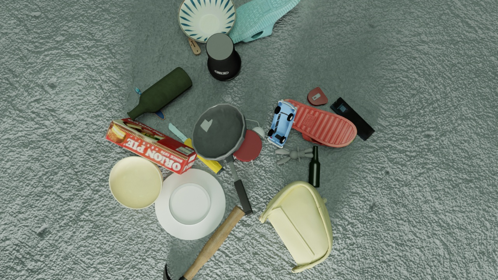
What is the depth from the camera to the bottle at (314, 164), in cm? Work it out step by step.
Edge pixels: (315, 145), (314, 187)
Physical span across the line of sight ≈ 12.3 cm
Span in the image = √((315 - 314)² + (187 - 145)²) = 42 px
Focal length ≈ 360 px
Distance = focal length × physical span / span in the image = 360 × 12.3 / 42 = 105.4 cm
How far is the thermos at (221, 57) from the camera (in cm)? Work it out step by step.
Edge pixels: (222, 33), (222, 81)
Physical span across the line of sight ≈ 13.7 cm
Span in the image = 81 - 33 = 48 px
Distance = focal length × physical span / span in the image = 360 × 13.7 / 48 = 102.8 cm
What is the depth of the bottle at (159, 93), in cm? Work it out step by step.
Edge pixels: (130, 117), (187, 73)
Physical span across the line of sight ≈ 21.4 cm
Span in the image = √((187 - 130)² + (117 - 73)²) = 72 px
Distance = focal length × physical span / span in the image = 360 × 21.4 / 72 = 107.0 cm
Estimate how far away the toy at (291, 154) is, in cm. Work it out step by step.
Edge pixels: (275, 153), (312, 147)
Physical span across the line of sight ≈ 11.1 cm
Span in the image = √((312 - 275)² + (153 - 147)²) = 37 px
Distance = focal length × physical span / span in the image = 360 × 11.1 / 37 = 108.0 cm
